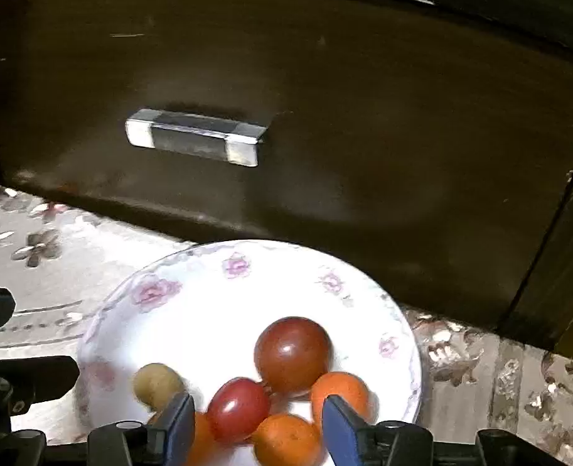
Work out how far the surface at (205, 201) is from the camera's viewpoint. 322 mm.
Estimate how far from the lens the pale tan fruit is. 213 mm.
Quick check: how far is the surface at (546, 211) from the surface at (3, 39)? 391 mm.
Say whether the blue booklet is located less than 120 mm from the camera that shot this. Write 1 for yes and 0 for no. Can't see any blue booklet.
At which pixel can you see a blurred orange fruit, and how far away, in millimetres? (288, 445), 191 mm
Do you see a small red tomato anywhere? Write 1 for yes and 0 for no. 1
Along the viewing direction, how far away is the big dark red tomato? 220 mm.
